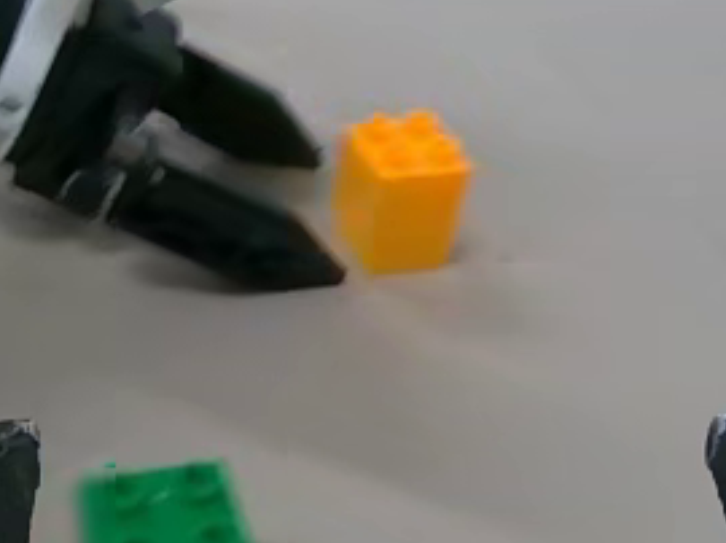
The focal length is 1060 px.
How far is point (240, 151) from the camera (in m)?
0.368
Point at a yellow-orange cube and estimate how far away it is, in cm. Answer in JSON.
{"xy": [404, 170], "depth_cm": 32.2}
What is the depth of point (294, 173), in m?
0.373
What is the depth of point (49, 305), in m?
0.306
